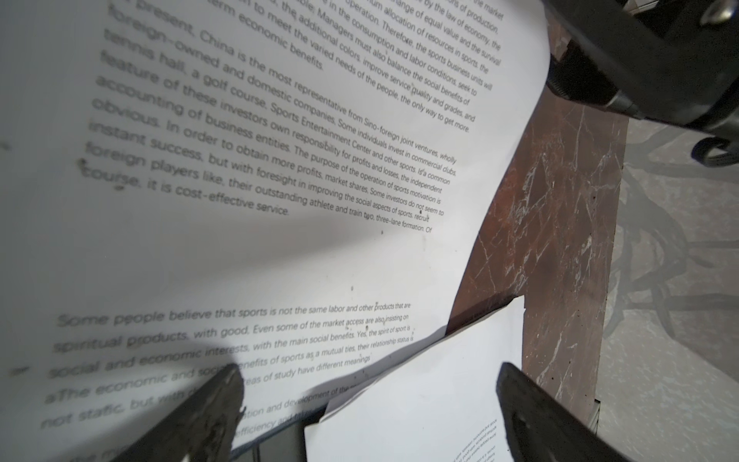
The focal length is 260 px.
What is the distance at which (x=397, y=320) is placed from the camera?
14.7 cm

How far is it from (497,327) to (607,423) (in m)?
0.652

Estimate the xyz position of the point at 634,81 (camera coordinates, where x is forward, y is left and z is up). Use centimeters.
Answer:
(8.7, -8.9, 4.6)

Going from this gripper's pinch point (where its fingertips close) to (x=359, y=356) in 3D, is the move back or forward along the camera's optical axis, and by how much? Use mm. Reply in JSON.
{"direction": "forward", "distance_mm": 39}

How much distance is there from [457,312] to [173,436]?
0.539 ft

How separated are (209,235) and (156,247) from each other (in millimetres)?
14

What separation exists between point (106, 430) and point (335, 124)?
121 mm

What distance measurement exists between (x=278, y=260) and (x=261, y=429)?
65mm

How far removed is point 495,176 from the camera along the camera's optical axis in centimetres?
19.4

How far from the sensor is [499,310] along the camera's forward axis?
22.0 centimetres

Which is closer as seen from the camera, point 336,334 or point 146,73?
point 146,73

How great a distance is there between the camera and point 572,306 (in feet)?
1.208

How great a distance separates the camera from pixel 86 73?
67 millimetres

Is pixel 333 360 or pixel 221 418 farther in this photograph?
pixel 333 360

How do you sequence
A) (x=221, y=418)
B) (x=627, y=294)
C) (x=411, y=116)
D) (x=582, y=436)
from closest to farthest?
1. (x=582, y=436)
2. (x=221, y=418)
3. (x=411, y=116)
4. (x=627, y=294)

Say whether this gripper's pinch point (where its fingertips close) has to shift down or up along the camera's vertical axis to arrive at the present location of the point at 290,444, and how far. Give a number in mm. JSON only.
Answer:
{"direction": "down", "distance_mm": 37}

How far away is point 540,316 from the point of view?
0.957ft

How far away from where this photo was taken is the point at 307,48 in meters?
0.100

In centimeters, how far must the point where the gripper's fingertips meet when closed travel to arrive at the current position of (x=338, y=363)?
3.5

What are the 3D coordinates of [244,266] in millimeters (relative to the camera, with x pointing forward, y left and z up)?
(95, 45, -12)

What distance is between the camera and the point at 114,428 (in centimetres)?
7.8

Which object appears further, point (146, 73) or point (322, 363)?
point (322, 363)

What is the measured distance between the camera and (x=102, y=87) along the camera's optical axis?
6.9cm

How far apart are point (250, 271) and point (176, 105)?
55 millimetres

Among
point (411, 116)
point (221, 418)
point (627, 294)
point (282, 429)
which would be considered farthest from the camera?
point (627, 294)

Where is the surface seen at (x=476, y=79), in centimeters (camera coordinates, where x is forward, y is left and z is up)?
(16.4, -6.8, 8.9)

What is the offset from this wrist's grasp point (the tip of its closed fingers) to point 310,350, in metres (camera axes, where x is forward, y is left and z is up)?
(0.021, 0.025, 0.001)
